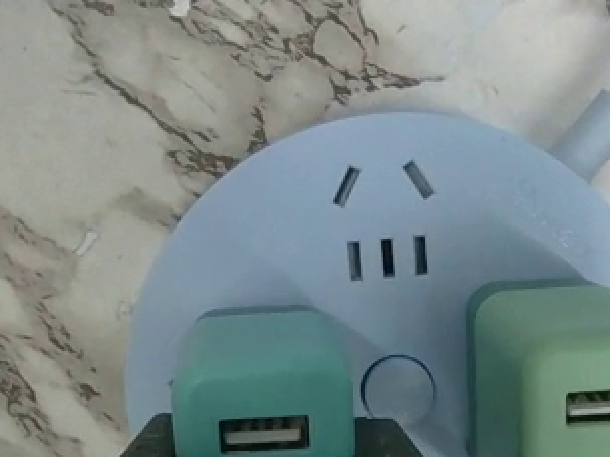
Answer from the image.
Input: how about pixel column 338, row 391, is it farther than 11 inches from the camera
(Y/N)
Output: N
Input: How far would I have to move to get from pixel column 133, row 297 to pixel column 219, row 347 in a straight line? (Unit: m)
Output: Approx. 0.073 meters
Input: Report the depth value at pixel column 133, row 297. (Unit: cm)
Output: Approx. 19.7 centimeters
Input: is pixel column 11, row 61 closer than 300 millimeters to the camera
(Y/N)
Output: Y
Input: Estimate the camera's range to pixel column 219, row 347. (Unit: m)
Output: Approx. 0.129 meters
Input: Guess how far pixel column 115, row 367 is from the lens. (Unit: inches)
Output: Approx. 7.8 inches
